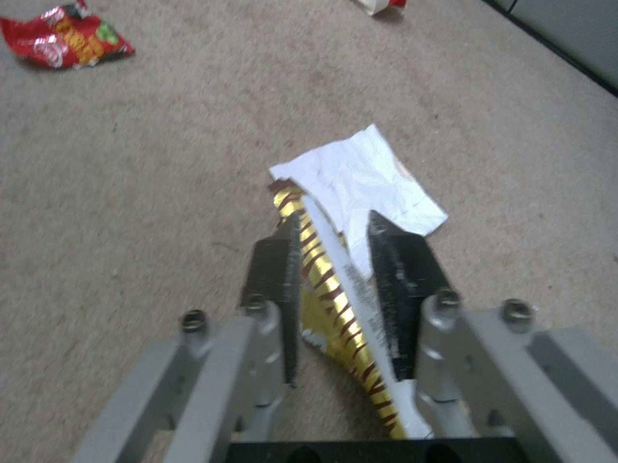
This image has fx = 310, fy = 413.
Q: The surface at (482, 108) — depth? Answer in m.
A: 0.437 m
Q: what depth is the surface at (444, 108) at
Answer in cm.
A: 40.3 cm
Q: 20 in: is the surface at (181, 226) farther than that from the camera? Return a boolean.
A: false
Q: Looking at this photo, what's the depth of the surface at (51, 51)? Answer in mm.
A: 248 mm
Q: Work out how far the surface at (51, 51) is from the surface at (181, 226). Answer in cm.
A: 16.6 cm
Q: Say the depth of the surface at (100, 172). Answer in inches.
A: 8.3 in
